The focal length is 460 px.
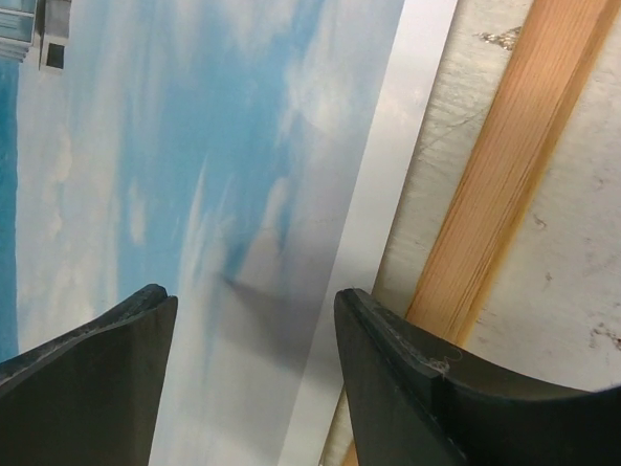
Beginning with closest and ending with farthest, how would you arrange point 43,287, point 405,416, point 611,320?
point 405,416 → point 611,320 → point 43,287

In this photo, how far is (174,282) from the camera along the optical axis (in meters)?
0.17

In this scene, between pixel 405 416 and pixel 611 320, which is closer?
pixel 405 416

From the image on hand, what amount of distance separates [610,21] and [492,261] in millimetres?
70

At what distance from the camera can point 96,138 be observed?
0.18m

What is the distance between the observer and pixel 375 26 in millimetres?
142

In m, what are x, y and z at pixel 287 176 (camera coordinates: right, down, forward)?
(-0.008, -0.019, 0.156)

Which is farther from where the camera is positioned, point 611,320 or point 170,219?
point 170,219

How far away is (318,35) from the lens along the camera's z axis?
0.15 m

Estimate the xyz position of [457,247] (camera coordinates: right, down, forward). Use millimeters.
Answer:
(45, 5, 147)

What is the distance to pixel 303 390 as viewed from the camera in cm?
16.8

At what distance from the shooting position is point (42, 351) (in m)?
0.08

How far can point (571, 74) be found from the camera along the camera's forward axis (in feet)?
0.43

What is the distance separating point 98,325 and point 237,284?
72 mm

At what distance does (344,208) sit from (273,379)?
0.229ft

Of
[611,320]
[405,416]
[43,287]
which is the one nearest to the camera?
[405,416]

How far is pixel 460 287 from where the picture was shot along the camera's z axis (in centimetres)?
14.8

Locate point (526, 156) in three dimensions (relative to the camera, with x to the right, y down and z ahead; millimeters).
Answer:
(62, -22, 138)

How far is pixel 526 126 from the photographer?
13.7 centimetres

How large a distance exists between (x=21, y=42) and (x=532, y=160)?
0.20 meters

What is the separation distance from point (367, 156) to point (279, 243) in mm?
42

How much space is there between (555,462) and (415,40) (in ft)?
0.40

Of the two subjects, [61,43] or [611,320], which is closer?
[611,320]
